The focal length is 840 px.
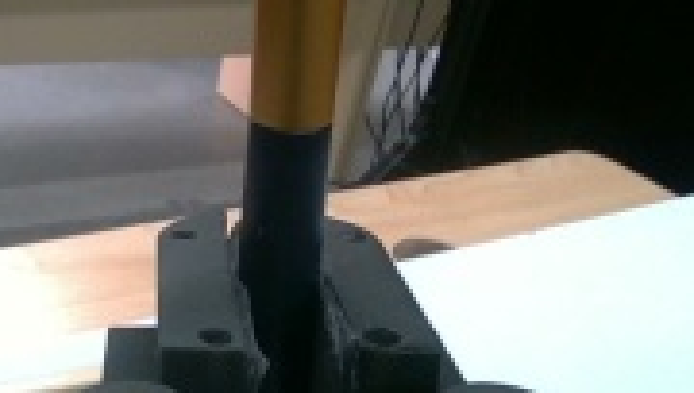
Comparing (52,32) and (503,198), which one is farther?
(52,32)

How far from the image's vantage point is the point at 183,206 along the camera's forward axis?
1817 mm

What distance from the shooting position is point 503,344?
399 mm

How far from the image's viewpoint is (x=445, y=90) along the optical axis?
1.602 m

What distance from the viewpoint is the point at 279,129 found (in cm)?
8.9

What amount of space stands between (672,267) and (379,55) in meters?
1.496

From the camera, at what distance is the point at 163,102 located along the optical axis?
7.469 ft

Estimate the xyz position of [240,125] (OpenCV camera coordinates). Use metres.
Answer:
(-0.286, -0.188, 2.246)

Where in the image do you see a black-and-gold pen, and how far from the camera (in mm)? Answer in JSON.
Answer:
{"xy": [287, 202], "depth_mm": 92}

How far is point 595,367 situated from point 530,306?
1.85 inches

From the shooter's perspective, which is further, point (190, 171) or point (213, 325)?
point (190, 171)

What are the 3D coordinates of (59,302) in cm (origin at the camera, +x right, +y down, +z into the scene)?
(-13.4, 4.9, 37.4)

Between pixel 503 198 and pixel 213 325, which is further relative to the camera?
pixel 503 198

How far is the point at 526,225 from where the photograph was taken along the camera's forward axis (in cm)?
55.2

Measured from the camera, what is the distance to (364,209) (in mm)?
527

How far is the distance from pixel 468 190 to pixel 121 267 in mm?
258

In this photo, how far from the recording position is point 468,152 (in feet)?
5.343
